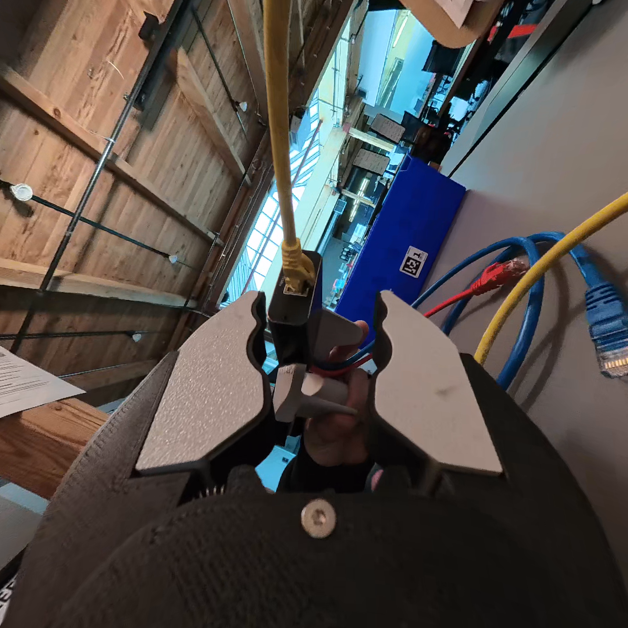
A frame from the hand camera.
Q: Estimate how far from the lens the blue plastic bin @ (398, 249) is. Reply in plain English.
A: 43 cm or so.
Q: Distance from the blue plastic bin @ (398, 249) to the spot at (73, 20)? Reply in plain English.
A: Looks like 335 cm.
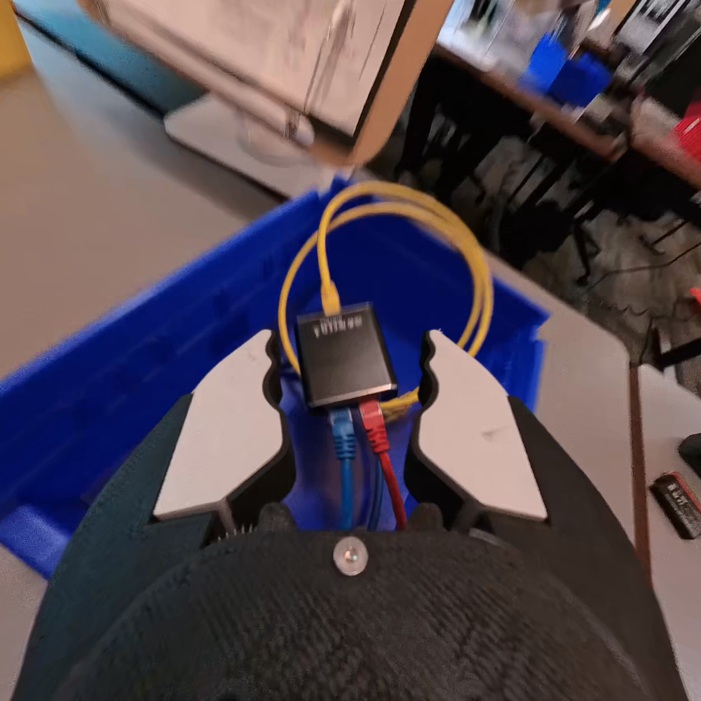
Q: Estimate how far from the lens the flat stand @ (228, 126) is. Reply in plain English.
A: 41 cm or so.
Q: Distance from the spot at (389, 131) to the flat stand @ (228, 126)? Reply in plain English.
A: Looks like 27 cm.
